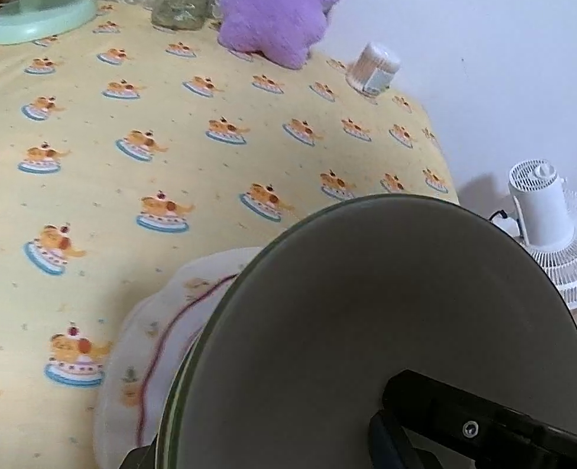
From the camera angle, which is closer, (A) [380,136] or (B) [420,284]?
(B) [420,284]

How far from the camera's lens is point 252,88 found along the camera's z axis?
38.9 centimetres

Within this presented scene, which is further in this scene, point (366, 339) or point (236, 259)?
point (236, 259)

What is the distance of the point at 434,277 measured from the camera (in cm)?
10.7

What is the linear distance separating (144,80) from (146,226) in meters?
0.191

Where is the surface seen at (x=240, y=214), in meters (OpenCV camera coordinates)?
(-0.036, -0.016, 0.274)

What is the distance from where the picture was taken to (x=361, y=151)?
0.395 metres

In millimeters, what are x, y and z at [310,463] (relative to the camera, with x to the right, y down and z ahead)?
(7, 66, 91)

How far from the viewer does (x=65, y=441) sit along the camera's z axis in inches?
5.53

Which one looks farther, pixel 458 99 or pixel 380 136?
pixel 458 99

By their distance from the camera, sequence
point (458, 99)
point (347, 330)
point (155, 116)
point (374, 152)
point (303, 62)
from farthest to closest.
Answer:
point (458, 99) > point (303, 62) > point (374, 152) > point (155, 116) > point (347, 330)

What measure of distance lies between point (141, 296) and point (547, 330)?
209 mm

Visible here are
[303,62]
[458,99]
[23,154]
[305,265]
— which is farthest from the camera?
[458,99]

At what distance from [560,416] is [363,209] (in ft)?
0.322

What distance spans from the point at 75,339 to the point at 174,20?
1.403ft

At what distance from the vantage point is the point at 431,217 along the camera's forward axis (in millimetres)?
96

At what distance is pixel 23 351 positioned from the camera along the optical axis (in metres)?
0.158

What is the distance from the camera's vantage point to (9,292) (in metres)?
0.173

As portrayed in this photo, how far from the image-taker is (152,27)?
1.353 ft

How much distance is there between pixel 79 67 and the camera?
317 mm

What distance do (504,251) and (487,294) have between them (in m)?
0.016

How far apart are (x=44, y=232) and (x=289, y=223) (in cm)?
18.2

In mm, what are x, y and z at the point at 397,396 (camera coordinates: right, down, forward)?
(37, 52, 107)
